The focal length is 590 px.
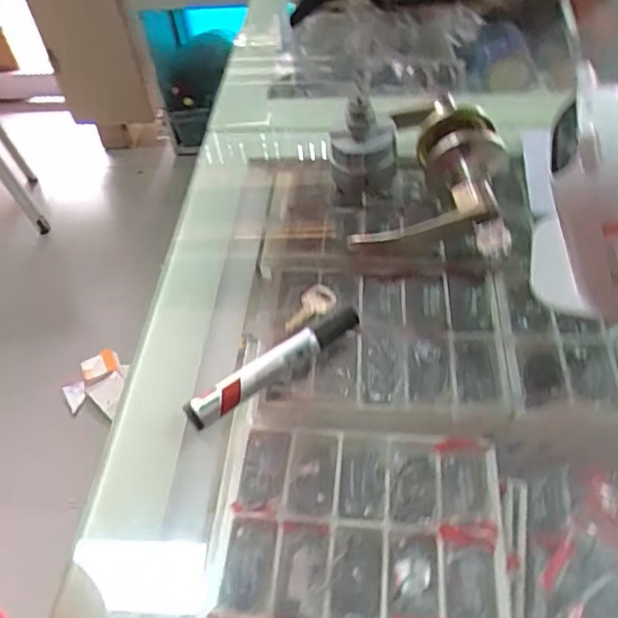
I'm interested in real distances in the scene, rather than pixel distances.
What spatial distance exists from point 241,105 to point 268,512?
1.935 feet

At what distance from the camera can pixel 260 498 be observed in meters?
0.527

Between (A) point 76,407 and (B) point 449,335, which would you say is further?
(A) point 76,407

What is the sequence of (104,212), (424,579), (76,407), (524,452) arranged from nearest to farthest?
(424,579)
(524,452)
(76,407)
(104,212)

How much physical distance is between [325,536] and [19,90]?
2.236 m

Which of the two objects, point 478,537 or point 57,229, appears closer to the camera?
point 478,537

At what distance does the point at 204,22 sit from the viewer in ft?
5.719

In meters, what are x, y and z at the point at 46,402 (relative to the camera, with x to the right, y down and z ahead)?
(-0.924, 0.329, 2.083)

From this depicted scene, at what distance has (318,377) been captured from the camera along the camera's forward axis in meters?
0.564

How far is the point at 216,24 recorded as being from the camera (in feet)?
5.745

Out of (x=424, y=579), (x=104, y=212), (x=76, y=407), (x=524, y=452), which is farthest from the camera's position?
(x=104, y=212)

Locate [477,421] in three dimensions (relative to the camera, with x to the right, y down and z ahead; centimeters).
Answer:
(15.6, 10.3, 54.7)

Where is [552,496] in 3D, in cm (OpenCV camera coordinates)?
(22.5, 17.2, 54.5)

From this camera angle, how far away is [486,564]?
474 millimetres

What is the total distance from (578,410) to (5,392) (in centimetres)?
204.8

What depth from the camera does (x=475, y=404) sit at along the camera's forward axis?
1.807 ft

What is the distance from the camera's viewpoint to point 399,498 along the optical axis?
0.515 m

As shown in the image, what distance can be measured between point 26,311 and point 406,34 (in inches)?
62.40

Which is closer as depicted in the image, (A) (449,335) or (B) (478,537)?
(B) (478,537)

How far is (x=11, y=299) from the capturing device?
2.025 m

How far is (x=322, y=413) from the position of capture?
55.5 cm

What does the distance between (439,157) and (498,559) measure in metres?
0.323

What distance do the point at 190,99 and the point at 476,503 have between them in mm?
1651
